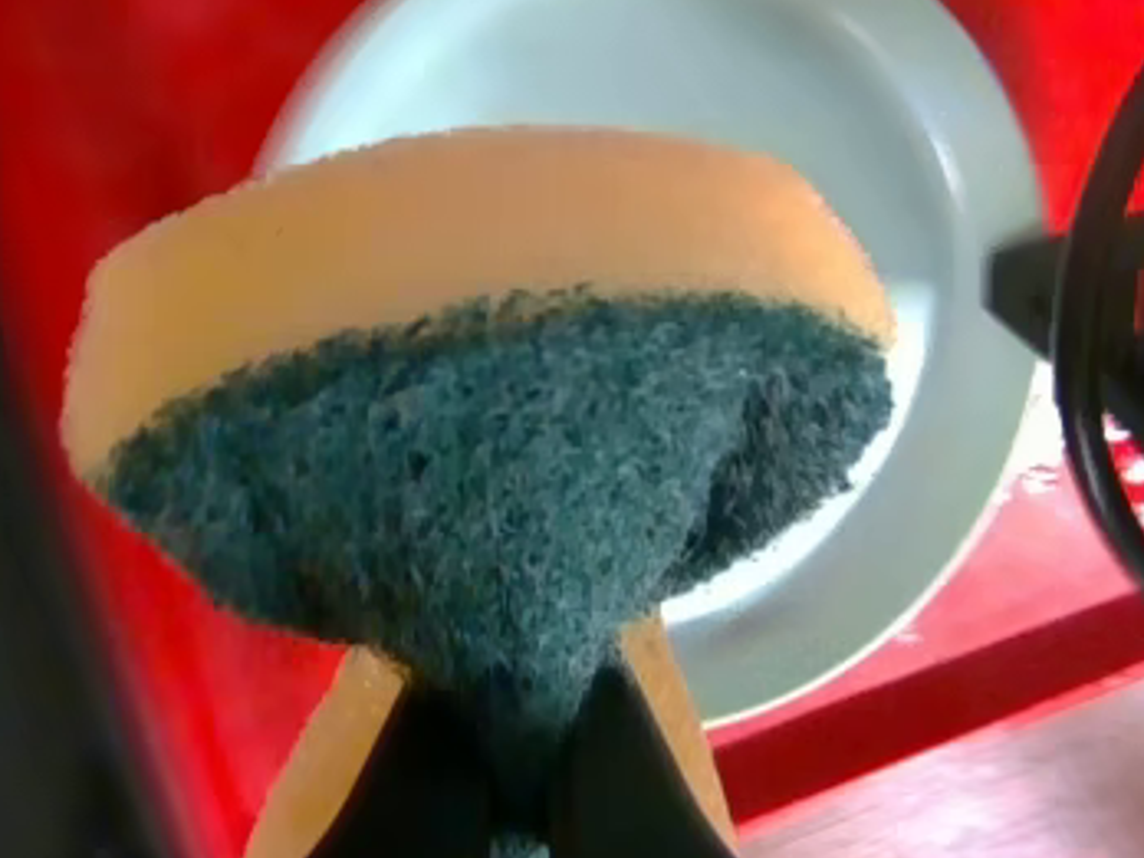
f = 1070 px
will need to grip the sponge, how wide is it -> 45 millimeters
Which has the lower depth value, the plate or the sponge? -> the sponge
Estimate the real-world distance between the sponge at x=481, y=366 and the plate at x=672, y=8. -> 190 millimeters
